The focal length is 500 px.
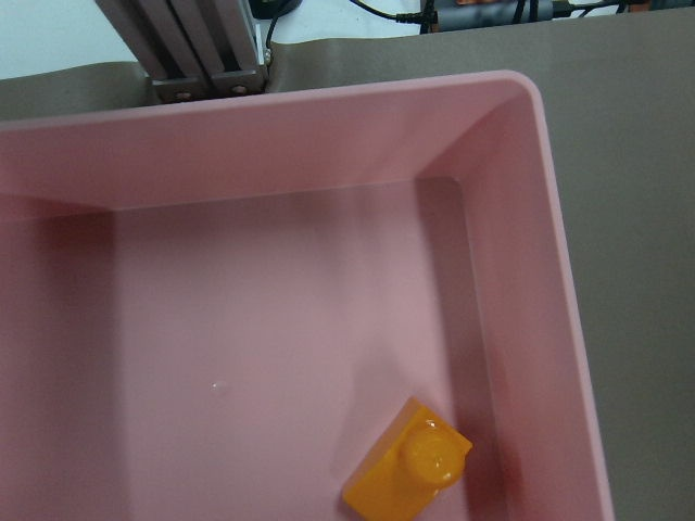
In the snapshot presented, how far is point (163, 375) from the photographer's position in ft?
0.930

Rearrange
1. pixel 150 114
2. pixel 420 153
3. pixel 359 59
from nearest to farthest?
pixel 150 114
pixel 420 153
pixel 359 59

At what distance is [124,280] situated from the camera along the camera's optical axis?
293mm

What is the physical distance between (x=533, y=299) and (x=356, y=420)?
122 mm

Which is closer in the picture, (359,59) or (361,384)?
(361,384)

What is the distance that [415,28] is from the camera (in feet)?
1.417

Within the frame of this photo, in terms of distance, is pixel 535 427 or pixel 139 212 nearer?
pixel 535 427

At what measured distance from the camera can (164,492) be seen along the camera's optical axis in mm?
273

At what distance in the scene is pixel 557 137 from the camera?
30.9 centimetres

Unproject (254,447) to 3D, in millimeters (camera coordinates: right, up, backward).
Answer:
(-52, -104, -277)

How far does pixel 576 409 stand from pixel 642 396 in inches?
4.92

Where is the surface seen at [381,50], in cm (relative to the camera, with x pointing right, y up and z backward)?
(2.1, 13.2, -31.8)

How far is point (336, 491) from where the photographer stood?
27.3 cm

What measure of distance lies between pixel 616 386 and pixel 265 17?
1.290 feet

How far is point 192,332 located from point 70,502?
0.364 ft

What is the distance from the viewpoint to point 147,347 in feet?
0.939

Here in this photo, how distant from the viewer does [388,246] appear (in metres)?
0.296

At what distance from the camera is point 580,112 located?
31.2 cm

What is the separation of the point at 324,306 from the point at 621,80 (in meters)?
0.234

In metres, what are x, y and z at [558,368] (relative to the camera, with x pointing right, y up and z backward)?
(0.084, -0.044, -0.201)

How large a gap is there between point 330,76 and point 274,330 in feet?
0.528

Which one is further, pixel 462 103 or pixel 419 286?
pixel 419 286

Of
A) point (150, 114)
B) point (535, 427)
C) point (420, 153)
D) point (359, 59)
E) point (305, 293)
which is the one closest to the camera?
point (150, 114)
